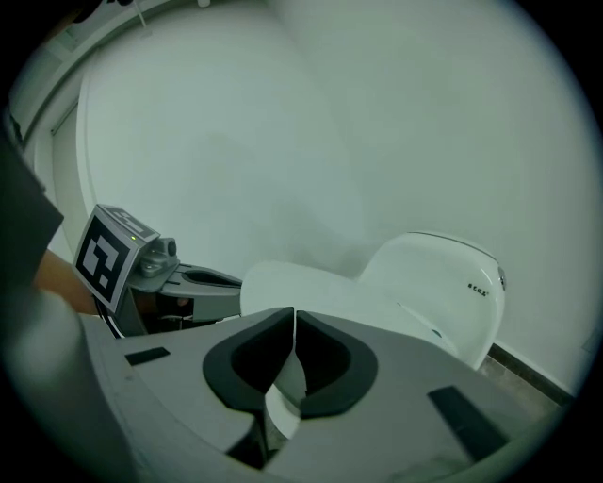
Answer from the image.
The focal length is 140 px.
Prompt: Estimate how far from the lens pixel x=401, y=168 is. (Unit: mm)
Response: 451mm

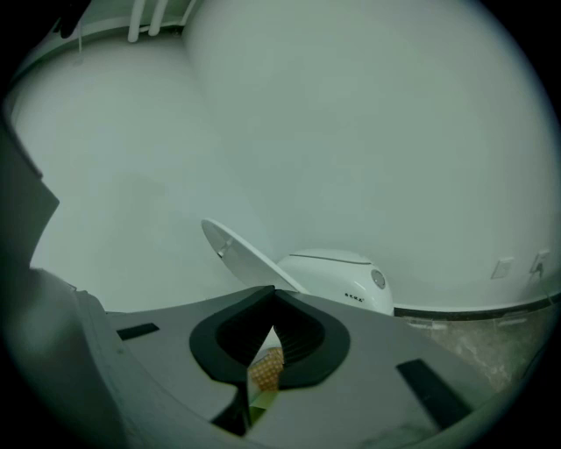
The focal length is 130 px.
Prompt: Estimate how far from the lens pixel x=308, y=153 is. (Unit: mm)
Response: 428mm

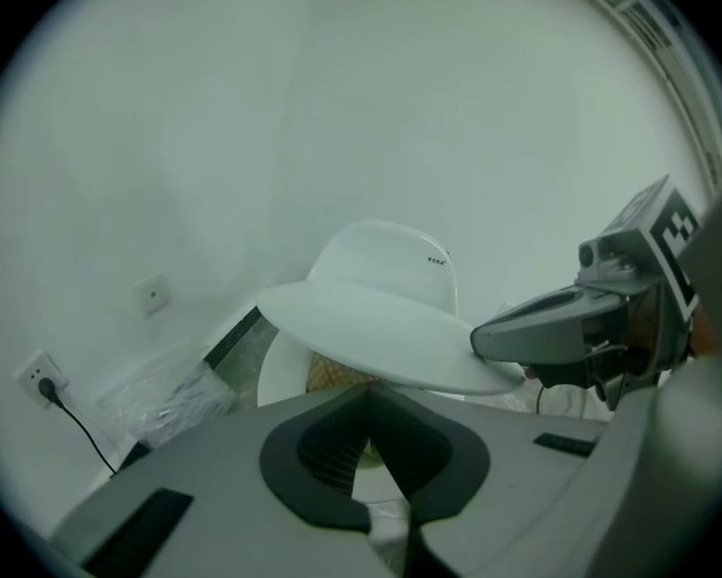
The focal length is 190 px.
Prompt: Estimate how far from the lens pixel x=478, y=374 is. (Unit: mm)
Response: 105mm

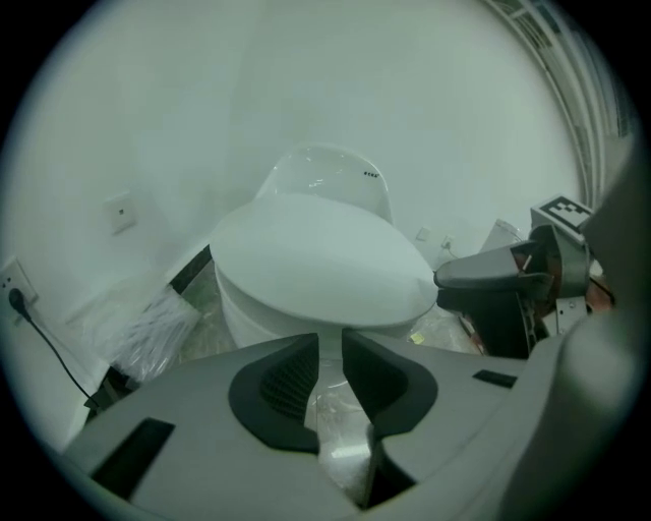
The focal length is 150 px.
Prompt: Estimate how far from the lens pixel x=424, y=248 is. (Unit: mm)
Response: 939mm

